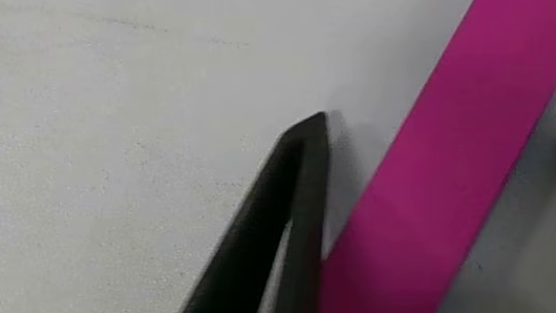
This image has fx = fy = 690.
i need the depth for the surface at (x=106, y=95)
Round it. 14cm
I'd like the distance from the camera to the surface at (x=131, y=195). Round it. 14cm
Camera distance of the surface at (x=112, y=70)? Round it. 14cm
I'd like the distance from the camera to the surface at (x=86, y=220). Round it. 14cm
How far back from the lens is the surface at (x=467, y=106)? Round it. 11cm
